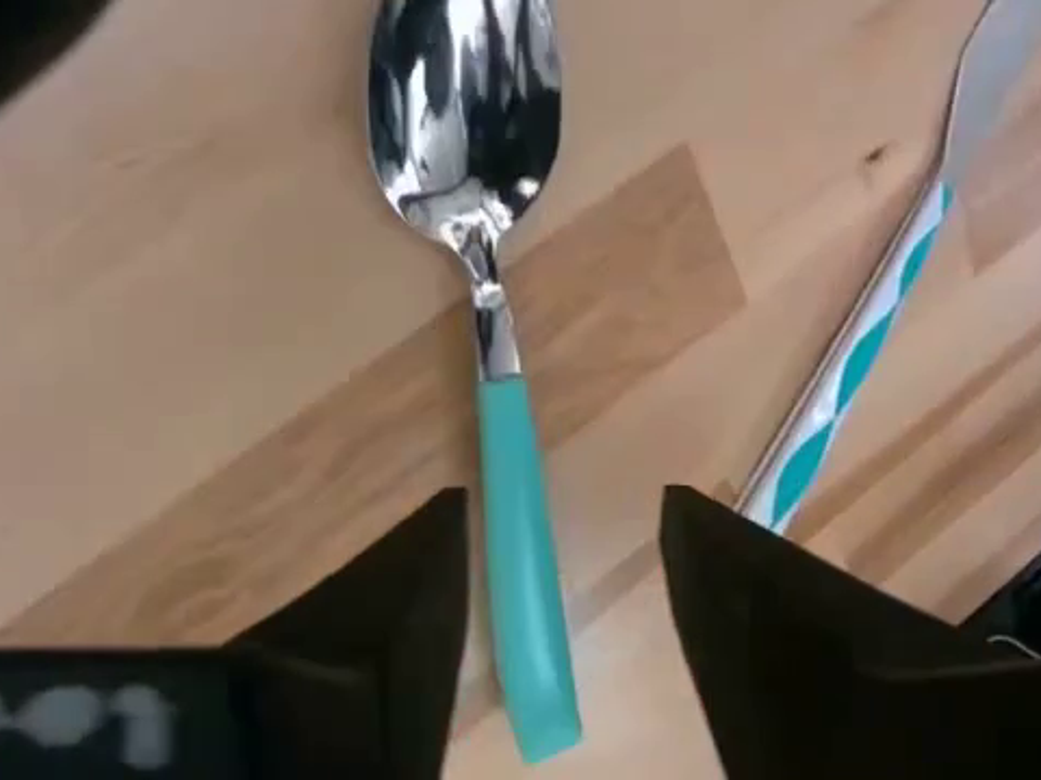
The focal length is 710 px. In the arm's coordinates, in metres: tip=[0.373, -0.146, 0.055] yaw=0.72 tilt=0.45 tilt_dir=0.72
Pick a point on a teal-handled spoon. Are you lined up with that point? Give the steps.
Teal-handled spoon: at (504, 434)
Spot straight below the gripper: (447, 406)
Error right in the picture ≈ 0.009 m
Error up in the picture ≈ -0.005 m
Picture right, in the arm's axes = (cos(yaw), sin(yaw)) = (cos(0.72), sin(0.72)) = (0.752, 0.659)
Picture up, in the arm's axes = (-sin(yaw), cos(yaw)) = (-0.659, 0.752)
Move = error right × picture right + error up × picture up = 0.009 × (0.752, 0.659) + (-0.005) × (-0.659, 0.752) = (0.010, 0.002) m
New position = tip + move = (0.373, -0.146) + (0.010, 0.002) = (0.383, -0.144) m
Distance to move = √(0.010² + 0.002²) = 0.010 m
Lined up (within 0.02 m)? 0.010 < 0.02, so yes
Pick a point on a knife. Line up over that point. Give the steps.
Knife: at (872, 345)
Spot straight below the gripper: (447, 406)
Error right in the picture ≈ 0.119 m
Error up in the picture ≈ 0.002 m
Picture right, in the arm's axes = (cos(yaw), sin(yaw)) = (cos(0.72), sin(0.72)) = (0.752, 0.659)
Picture up, in the arm's axes = (-sin(yaw), cos(yaw)) = (-0.659, 0.752)
Move = error right × picture right + error up × picture up = 0.119 × (0.752, 0.659) + 0.002 × (-0.659, 0.752) = (0.088, 0.080) m
New position = tip + move = (0.373, -0.146) + (0.088, 0.080) = (0.461, -0.066) m
Distance to move = √(0.088² + 0.080²) = 0.119 m
Lined up before the move (within 0.02 m)? 0.119 ≥ 0.02, so no
